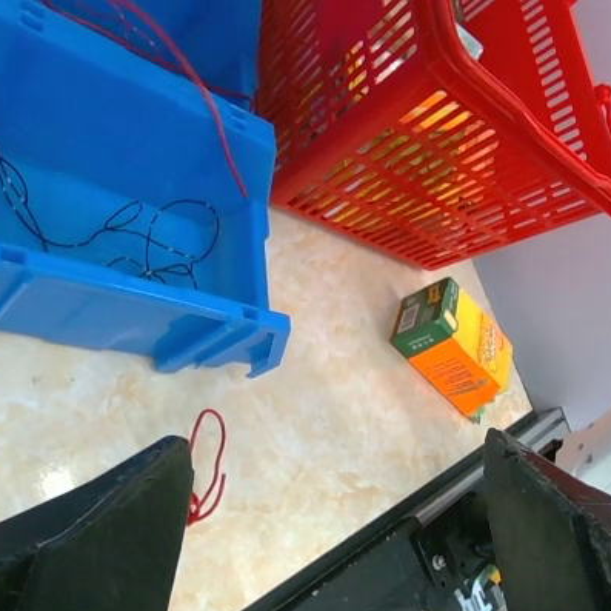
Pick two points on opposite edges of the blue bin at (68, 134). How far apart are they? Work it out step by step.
True size ~ 18.3 cm
Opposite edges: (93, 347), (136, 55)
Size in pixels = sqrt((136 - 93)**2 + (347 - 55)**2) = 295 px
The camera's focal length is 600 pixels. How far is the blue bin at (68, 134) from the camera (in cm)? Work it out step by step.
Depth = focal length * true size / size in pixels = 600 * 18.3 / 295 = 37.2 cm
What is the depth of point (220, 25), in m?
0.50
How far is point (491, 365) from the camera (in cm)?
63.9
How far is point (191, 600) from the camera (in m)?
0.40
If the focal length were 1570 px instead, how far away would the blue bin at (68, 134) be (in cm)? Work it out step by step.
Depth = focal length * true size / size in pixels = 1570 * 18.3 / 295 = 97.4 cm
